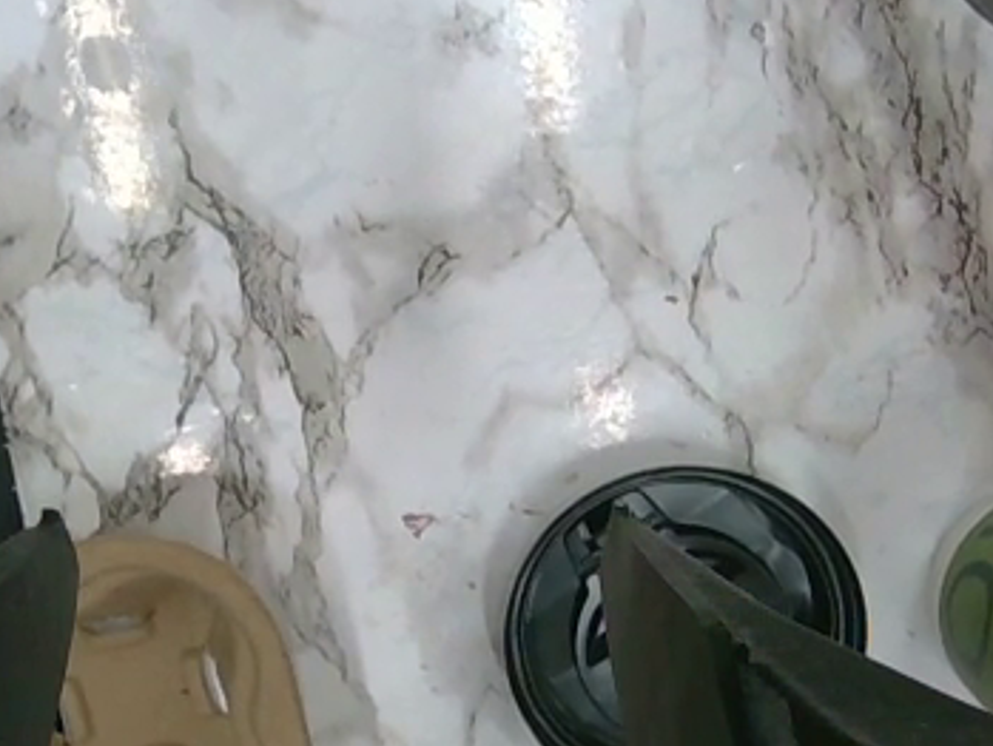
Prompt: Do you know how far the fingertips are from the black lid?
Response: The gap between the jaw tips and the black lid is about 0.180 metres.

